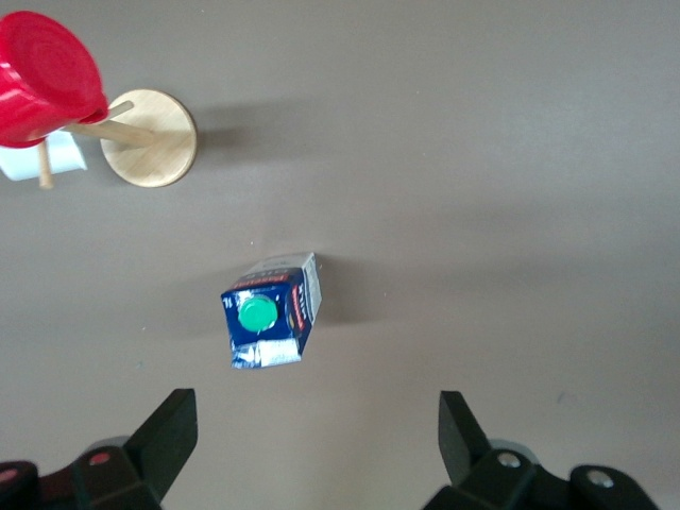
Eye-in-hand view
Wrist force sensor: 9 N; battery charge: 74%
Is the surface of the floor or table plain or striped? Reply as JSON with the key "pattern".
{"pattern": "plain"}

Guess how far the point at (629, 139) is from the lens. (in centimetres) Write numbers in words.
Fifty-four centimetres

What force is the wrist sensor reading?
The wrist force sensor reads 9 N.

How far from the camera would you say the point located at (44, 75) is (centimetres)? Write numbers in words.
Twenty-six centimetres

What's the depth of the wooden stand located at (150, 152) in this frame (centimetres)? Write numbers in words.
Fifty-four centimetres

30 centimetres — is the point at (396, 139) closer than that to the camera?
Nope

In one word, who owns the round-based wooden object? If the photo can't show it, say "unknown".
Unknown

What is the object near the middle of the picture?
A small carton

